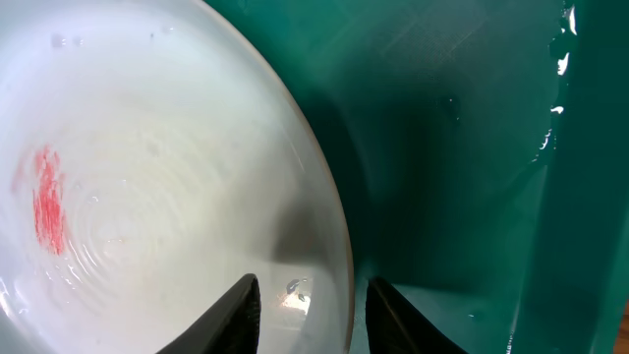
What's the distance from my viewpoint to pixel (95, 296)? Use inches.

5 in.

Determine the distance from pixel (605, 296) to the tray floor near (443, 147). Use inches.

2 in.

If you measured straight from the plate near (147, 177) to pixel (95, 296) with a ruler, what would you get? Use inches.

2 in.

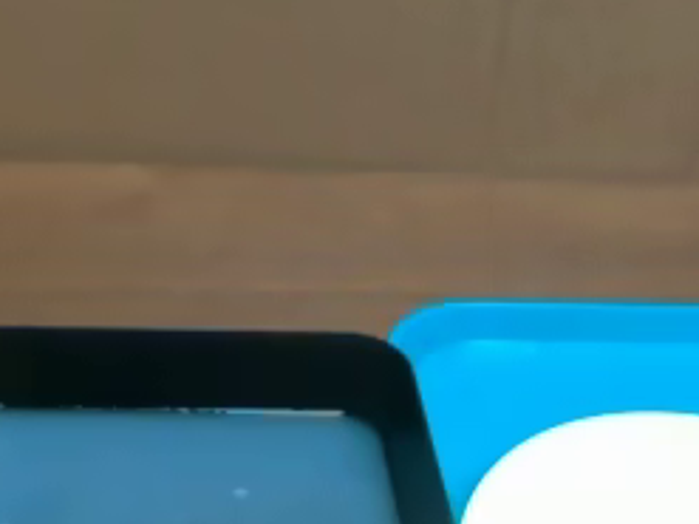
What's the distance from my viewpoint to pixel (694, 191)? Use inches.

25 in.

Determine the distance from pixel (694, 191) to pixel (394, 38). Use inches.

9 in.

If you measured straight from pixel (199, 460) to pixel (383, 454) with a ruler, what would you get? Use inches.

3 in.

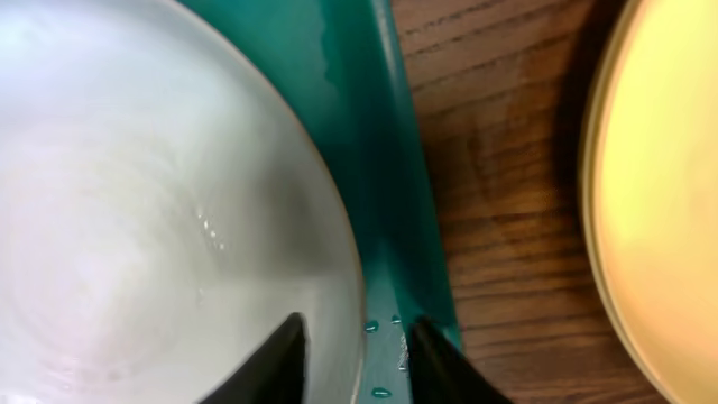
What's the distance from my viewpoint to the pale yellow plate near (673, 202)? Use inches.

4 in.

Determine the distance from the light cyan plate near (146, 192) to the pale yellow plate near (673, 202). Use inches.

6 in.

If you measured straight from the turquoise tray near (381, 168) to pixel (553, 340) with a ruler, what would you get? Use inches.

3 in.

